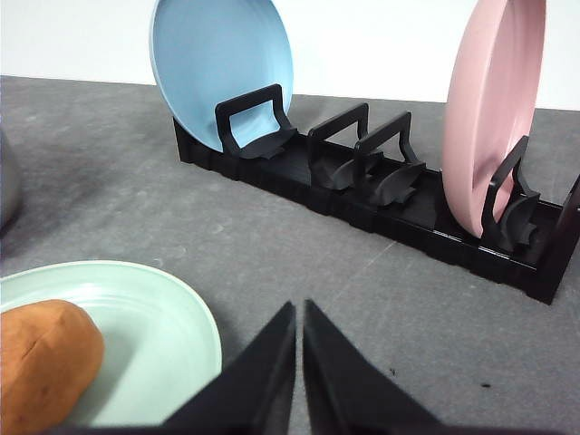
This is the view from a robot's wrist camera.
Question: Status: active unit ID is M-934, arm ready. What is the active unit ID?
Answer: The active unit ID is M-934.

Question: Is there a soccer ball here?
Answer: No, there is no soccer ball in view.

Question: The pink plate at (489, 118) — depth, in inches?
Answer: Roughly 14.3 inches from the viewpoint.

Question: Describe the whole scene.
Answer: A grey tabletop holds a black dish rack with a blue plate and a pink plate standing upright in it. In the near left corner, a pale green dish carries a rounded orange-brown item. A dark gripper part shows at the bottom, and the background is plain white.

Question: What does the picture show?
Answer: A black rack holds a blue plate and a pink plate on a grey surface, with an orange-brown potato-like item on a pale green plate nearby.

